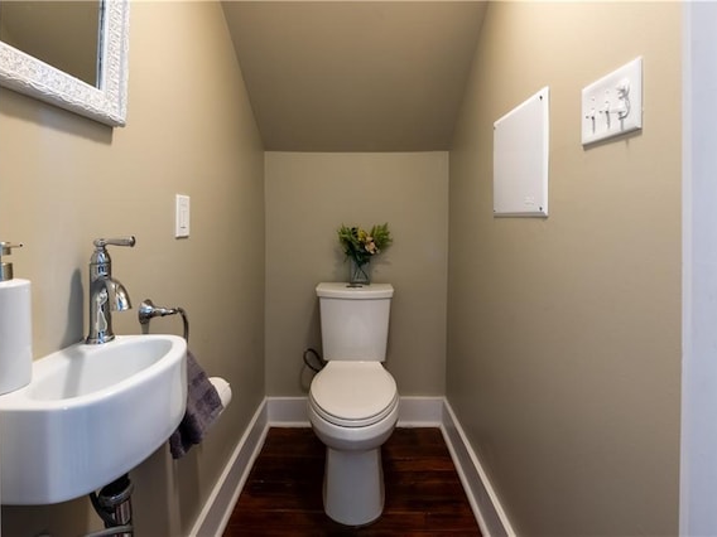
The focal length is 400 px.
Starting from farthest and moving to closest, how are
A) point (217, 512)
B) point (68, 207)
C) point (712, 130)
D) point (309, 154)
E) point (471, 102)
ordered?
1. point (309, 154)
2. point (471, 102)
3. point (217, 512)
4. point (68, 207)
5. point (712, 130)

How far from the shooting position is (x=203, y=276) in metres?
1.34

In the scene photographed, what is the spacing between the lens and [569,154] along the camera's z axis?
92 centimetres

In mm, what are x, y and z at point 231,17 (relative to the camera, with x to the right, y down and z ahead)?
(-475, -943, 1508)

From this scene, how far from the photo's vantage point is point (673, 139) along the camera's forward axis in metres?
0.62

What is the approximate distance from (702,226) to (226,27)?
166 centimetres

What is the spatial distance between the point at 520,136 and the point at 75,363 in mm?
1198

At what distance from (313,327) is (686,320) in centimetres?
193

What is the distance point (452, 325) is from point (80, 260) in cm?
168

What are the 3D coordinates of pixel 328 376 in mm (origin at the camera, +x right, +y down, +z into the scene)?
(-128, 463, 1736)

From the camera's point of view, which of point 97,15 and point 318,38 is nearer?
point 97,15

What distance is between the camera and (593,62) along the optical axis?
0.82m

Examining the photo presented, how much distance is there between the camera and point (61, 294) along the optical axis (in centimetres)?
75

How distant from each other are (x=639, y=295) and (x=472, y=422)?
1.14 meters

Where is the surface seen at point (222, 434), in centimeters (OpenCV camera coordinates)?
(-50, 61, 149)

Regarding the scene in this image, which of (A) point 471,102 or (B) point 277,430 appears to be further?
(B) point 277,430

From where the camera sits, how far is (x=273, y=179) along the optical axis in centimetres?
216

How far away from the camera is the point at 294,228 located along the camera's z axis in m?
2.18

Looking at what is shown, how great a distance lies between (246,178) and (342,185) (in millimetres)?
538

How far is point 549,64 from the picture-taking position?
3.29 feet

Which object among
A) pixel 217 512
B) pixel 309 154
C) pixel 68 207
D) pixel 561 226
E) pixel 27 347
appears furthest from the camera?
pixel 309 154

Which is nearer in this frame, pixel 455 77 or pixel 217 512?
pixel 217 512

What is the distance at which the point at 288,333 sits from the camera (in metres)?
2.22
